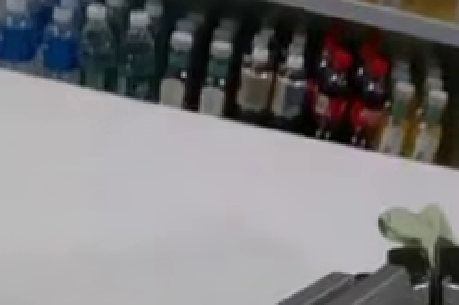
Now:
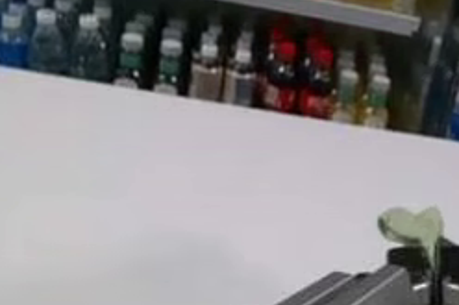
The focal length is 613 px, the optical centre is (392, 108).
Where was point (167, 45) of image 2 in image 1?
[217, 46]
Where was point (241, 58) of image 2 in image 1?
[293, 64]
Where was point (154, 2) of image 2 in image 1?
[207, 2]
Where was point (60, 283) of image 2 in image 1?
out of view
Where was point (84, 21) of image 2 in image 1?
[134, 17]
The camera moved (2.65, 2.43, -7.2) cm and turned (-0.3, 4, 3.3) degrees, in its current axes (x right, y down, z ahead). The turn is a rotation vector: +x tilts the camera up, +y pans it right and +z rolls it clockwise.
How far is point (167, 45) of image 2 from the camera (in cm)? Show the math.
Match in image 1: (217, 46)
Lens distortion: small
With the camera's turn undone = (217, 46) rotated by (0.3, -4, -3.3) degrees = (166, 53)
Parallax in y = 53 − 45 = 8 px, too small to triangulate
Depth by eye ≈ 120.0 cm
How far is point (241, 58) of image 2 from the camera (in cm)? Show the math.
Match in image 1: (293, 64)
Lens distortion: small
With the camera's turn undone = (293, 64) rotated by (0.3, -4, -3.3) degrees = (246, 67)
Parallax in y = 67 − 58 = 9 px, too small to triangulate
Depth by eye ≈ 123.1 cm
